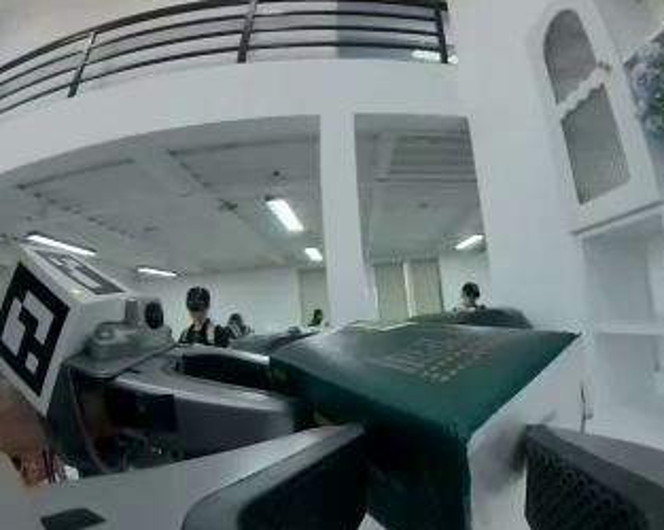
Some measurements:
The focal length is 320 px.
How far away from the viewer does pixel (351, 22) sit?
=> Looks like 239.0 cm.
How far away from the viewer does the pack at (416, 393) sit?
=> Looks like 10.1 cm.
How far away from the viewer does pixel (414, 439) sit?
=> Looks like 9.3 cm.
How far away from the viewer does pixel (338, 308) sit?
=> Looks like 180.2 cm.
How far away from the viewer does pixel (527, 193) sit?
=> Looks like 128.5 cm.
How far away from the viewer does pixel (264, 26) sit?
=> Looks like 241.8 cm.
